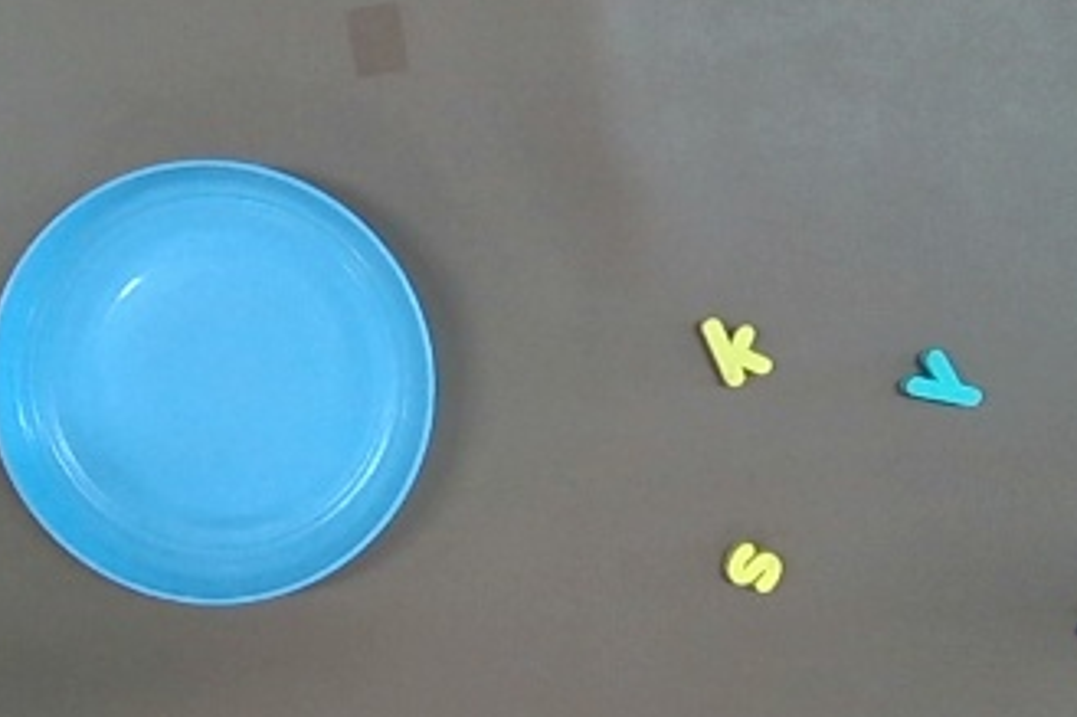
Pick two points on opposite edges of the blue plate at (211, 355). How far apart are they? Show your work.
True span ≈ 19.7 cm
Opposite edges: (211, 162), (211, 604)
Apparent span = 604 − 162 = 442 px
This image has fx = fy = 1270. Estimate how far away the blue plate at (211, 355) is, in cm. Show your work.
Depth = focal length × true span / apparent span = 1270 × 19.7 / 442 = 56.6 cm
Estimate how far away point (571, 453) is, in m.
0.586
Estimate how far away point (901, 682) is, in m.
0.599
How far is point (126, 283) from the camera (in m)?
0.570
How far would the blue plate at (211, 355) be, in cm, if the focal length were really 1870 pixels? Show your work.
Depth = focal length × true span / apparent span = 1870 × 19.7 / 442 = 83.3 cm
